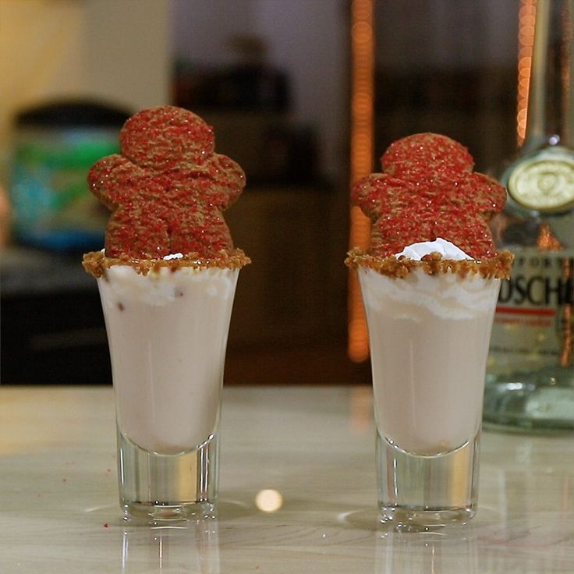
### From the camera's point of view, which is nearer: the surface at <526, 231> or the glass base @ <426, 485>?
the glass base @ <426, 485>

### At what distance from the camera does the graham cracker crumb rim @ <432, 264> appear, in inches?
about 21.4 inches

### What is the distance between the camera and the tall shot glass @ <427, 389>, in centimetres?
about 56.0 centimetres

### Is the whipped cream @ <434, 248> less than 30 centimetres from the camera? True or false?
false

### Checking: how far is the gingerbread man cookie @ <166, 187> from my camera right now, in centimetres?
about 57.0 centimetres

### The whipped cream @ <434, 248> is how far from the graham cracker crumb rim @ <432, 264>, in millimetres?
about 10 millimetres

